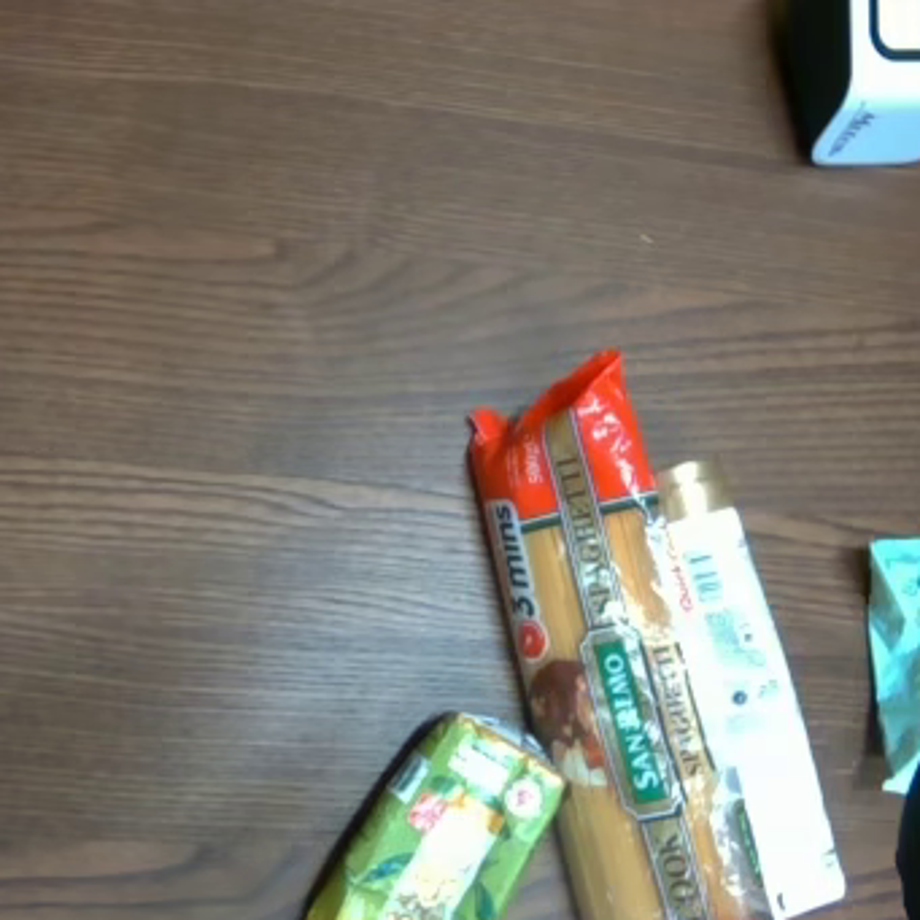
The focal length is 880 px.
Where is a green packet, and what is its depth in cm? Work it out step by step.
Position in the image: (406, 913)
Edges: (361, 828), (505, 902)
Size in the image = sqrt((505 - 361)^2 + (902 - 828)^2) = 162 px
Physical size ≈ 6.5 cm
Distance = focal length * physical size / size in the image = 880 * 6.5 / 162 = 35.3 cm
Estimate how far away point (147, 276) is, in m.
0.427
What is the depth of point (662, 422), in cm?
45.6
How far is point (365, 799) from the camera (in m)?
0.387
